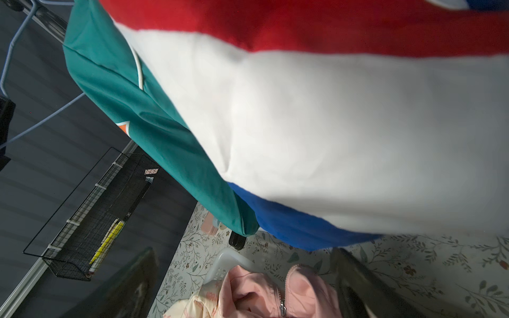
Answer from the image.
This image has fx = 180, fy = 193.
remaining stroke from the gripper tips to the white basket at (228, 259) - 23.0 centimetres
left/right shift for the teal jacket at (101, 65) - Left by 15.2 centimetres
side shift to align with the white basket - Left by 4.7 centimetres
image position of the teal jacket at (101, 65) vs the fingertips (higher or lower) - Higher
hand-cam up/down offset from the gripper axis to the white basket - Down by 32.7 centimetres
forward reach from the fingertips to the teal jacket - 14.1 centimetres
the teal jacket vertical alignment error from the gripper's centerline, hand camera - Up by 8.4 centimetres
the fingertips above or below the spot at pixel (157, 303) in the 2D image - Above
